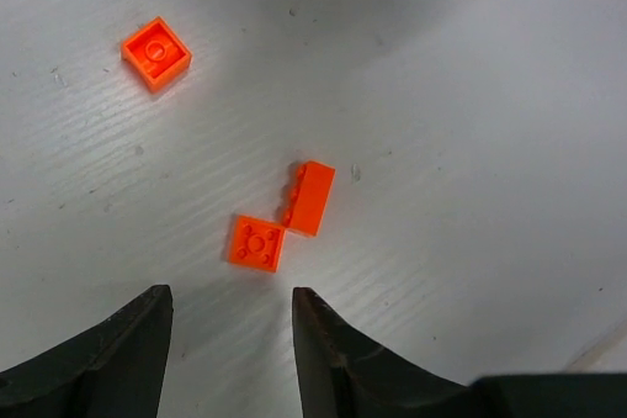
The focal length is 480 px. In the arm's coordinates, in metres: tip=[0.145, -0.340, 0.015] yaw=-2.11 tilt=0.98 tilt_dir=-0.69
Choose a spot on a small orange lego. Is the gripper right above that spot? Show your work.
Small orange lego: at (157, 53)
Where the gripper would land: (232, 296)
Gap right in the picture ≈ -0.025 m
Gap up in the picture ≈ 0.076 m
Picture right, in the arm's axes = (cos(yaw), sin(yaw)) = (cos(-2.11), sin(-2.11)) = (-0.513, -0.858)
Picture up, in the arm's axes = (-sin(yaw), cos(yaw)) = (0.858, -0.513)
Move = gap right × picture right + gap up × picture up = -0.025 × (-0.513, -0.858) + 0.076 × (0.858, -0.513) = (0.078, -0.018) m
Target = tip + move = (0.145, -0.340) + (0.078, -0.018) = (0.223, -0.358) m
Distance to move = √(0.078² + (-0.018)²) = 0.080 m
Lined up (within 0.02 m)? 0.080 ≥ 0.02, so no
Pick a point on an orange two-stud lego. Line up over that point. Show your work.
Orange two-stud lego: at (309, 194)
Where the gripper would land: (232, 296)
Gap right in the picture ≈ 0.025 m
Gap up in the picture ≈ 0.034 m
Picture right, in the arm's axes = (cos(yaw), sin(yaw)) = (cos(-2.11), sin(-2.11)) = (-0.513, -0.858)
Picture up, in the arm's axes = (-sin(yaw), cos(yaw)) = (0.858, -0.513)
Move = gap right × picture right + gap up × picture up = 0.025 × (-0.513, -0.858) + 0.034 × (0.858, -0.513) = (0.016, -0.039) m
Target = tip + move = (0.145, -0.340) + (0.016, -0.039) = (0.161, -0.379) m
Distance to move = √(0.016² + (-0.039)²) = 0.042 m
Lined up before moving (within 0.02 m)? 0.042 ≥ 0.02, so no
